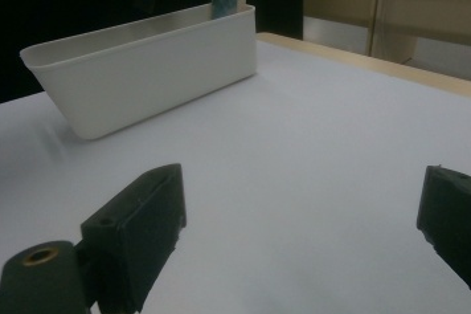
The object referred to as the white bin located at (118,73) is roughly 25.6 centimeters long.
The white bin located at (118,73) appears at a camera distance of 31.4 centimeters.
